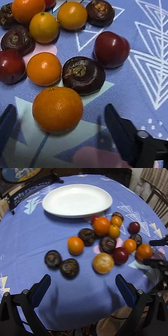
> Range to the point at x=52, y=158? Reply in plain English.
The camera is 12.6 centimetres from the point at x=52, y=158.
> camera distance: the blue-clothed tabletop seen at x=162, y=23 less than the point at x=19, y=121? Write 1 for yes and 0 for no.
0
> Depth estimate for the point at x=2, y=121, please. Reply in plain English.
Roughly 8.4 centimetres.
